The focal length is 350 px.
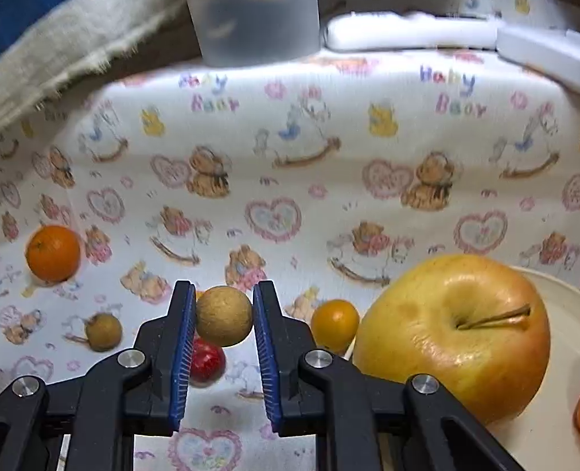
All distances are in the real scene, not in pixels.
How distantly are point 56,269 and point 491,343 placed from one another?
0.929 feet

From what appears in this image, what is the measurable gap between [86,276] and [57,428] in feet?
0.73

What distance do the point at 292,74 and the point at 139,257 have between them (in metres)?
0.18

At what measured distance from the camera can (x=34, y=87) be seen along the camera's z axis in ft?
0.53

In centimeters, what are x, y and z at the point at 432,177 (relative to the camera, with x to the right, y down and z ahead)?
(7.8, -2.9, 17.8)

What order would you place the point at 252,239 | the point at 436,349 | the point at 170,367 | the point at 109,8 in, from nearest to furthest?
the point at 170,367 → the point at 436,349 → the point at 109,8 → the point at 252,239

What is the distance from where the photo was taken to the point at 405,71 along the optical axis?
0.502 feet

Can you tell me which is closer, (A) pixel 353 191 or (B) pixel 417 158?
(B) pixel 417 158

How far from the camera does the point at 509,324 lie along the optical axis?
0.349 ft

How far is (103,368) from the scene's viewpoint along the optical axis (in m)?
0.07

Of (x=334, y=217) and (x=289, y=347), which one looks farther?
(x=334, y=217)

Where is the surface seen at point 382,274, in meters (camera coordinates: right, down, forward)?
(0.059, 0.025, 0.218)

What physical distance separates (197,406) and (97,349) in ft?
0.27

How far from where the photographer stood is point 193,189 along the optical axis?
0.701 ft

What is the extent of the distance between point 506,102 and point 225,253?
0.640ft

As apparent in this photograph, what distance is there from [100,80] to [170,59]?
58 mm

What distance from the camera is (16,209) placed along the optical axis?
266 millimetres

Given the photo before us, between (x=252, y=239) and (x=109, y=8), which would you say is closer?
(x=109, y=8)

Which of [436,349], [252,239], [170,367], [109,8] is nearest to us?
[170,367]

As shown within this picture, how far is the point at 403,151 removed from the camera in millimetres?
172

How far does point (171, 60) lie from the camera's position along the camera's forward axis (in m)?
0.23

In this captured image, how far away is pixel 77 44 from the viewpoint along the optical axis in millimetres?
156

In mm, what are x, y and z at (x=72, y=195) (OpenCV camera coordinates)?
(-171, -29, 239)
